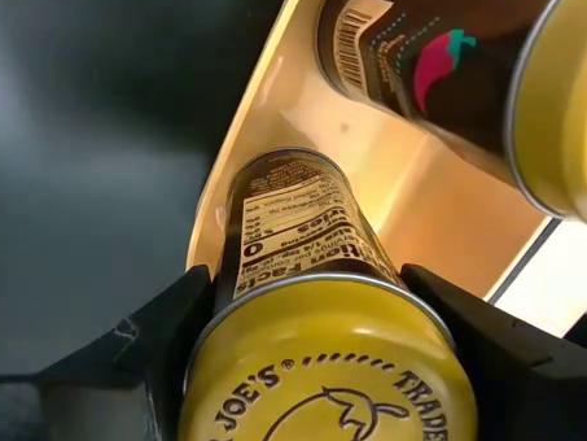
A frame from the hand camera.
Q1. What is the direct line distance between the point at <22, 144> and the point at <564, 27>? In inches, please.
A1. About 6.1 inches, straight-line.

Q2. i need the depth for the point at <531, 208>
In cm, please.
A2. Estimated at 14.6 centimetres.

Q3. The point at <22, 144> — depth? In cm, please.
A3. Its depth is about 14.1 centimetres.

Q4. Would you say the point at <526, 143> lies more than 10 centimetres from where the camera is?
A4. no

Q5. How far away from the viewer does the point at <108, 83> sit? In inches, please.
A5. Its depth is about 5.5 inches.

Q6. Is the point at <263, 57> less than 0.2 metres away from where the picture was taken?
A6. yes

